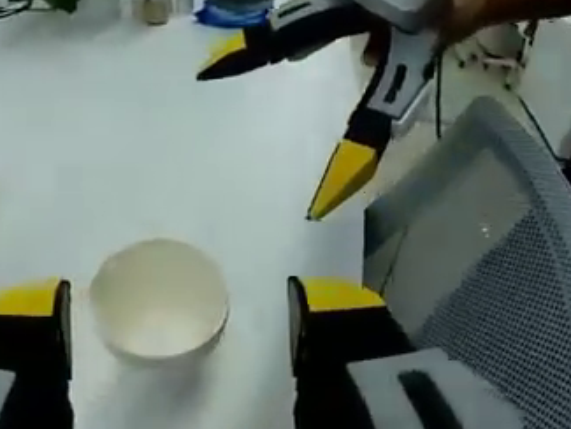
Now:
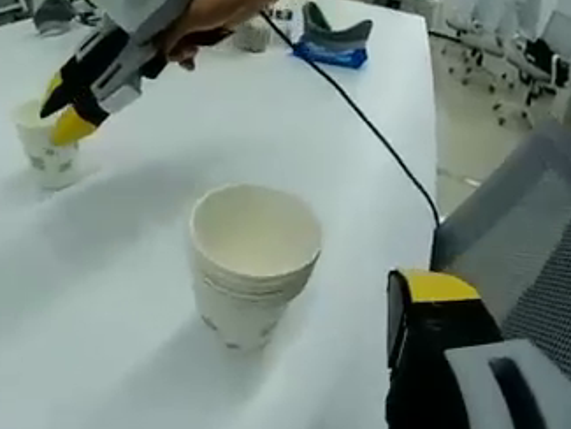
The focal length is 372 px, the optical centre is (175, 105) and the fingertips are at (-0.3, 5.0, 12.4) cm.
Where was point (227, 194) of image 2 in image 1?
[125, 258]
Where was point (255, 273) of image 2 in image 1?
[165, 353]
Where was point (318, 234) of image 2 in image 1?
[225, 294]
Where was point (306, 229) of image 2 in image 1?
[211, 291]
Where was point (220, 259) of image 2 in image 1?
[127, 343]
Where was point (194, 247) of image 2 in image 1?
[95, 328]
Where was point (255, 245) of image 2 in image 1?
[161, 319]
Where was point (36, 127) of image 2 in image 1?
out of view
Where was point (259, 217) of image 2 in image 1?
[160, 285]
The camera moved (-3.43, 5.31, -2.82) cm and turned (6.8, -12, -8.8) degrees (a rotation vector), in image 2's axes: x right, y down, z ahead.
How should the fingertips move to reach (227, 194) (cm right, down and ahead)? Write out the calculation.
In image 1: (125, 258)
Lens distortion: small
Corrected for the turn = (125, 258) rotated by (-6.8, 12, 8.8) degrees = (175, 306)
Shift in y = 306 - 194 = 112 px
Pixels from centre = 306 - 105 = 201 px
Depth = (focal length * move down - pixels from centre * move ahead) / shift = (372 * 5.31 - 201 * (-2.82)) / 112 = (1975.32 - (-566.82)) / 112 = 2542.14 / 112 = 22.7 cm
Right of the camera: about 3.3 cm
Down from the camera: about 5.6 cm
From the fingertips = (right, down, depth) - fingertips = (3.3, 5.6, 22.7) - (-0.3, 5.0, 12.4) = (3.6, 0.6, 10.3) cm
Between the fingers? no
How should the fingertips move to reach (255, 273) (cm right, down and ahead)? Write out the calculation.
In image 1: (165, 353)
Lens distortion: too large to triangulate
Depth by eye: about 16.1 cm
Right of the camera: about 3.8 cm
Down from the camera: about 8.0 cm
From the fingertips = (right, down, depth) - fingertips = (3.8, 8.0, 16.1) - (-0.3, 5.0, 12.4) = (4.1, 3.0, 3.7) cm
Between the fingers? no
